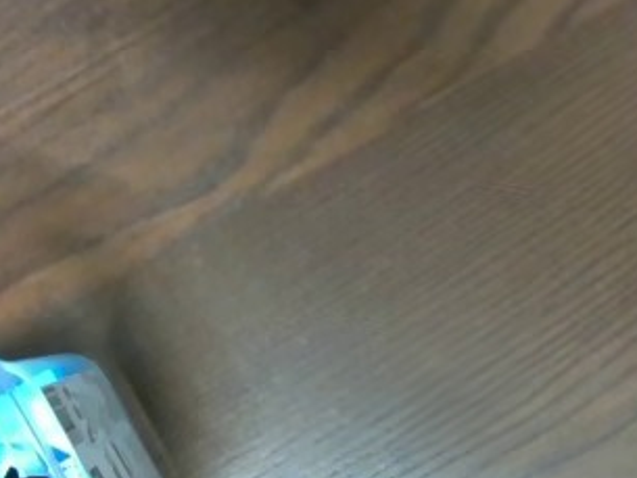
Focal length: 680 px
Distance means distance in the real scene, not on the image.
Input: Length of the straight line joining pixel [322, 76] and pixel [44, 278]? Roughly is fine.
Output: roughly 147 mm
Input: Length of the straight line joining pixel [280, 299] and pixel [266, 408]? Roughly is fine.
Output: roughly 47 mm
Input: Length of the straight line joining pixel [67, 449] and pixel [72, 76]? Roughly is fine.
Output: roughly 167 mm
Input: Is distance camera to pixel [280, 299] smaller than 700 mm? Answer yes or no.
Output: yes
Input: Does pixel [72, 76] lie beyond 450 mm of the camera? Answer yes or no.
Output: no
